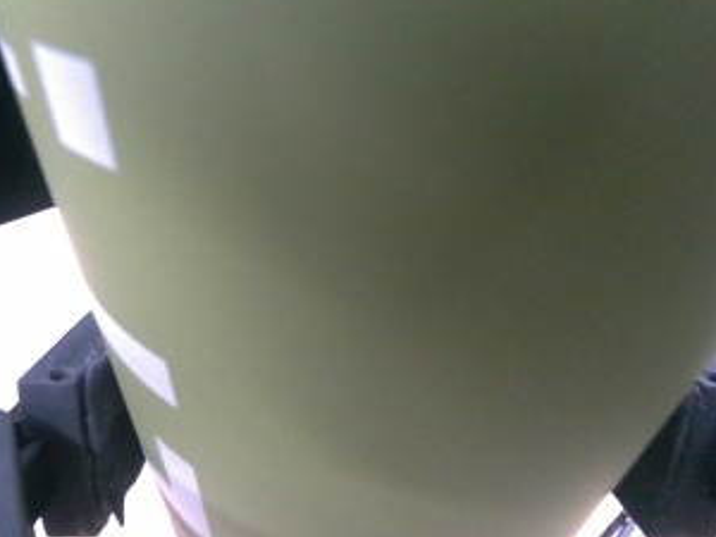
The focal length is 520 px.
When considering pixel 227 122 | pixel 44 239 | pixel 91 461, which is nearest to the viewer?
pixel 227 122

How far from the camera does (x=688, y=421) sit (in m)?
0.070

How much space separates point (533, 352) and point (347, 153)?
0.022 metres

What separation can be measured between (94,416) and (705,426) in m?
0.079

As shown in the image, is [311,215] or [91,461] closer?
[311,215]

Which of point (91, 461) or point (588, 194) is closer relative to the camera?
point (588, 194)

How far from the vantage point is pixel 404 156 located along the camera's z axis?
0.109 feet

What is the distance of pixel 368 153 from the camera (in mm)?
33

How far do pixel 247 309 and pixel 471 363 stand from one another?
0.74 inches

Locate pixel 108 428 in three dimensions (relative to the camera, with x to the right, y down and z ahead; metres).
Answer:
(-0.035, 0.023, 0.070)

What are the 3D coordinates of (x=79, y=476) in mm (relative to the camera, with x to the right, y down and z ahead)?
(-38, 28, 67)

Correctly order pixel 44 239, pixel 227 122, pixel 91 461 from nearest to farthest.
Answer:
pixel 227 122 → pixel 91 461 → pixel 44 239

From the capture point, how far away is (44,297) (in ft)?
1.223

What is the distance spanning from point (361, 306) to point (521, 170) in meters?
0.015

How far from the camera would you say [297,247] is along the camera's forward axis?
3.8cm

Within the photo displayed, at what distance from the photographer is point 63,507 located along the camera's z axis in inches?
2.68

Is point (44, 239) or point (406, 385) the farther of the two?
point (44, 239)

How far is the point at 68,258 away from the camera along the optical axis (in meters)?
0.414

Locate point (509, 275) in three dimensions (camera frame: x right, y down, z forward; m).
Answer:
(0.011, 0.001, 0.038)

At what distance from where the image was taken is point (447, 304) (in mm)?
39

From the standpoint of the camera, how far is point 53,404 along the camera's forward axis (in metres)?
0.064
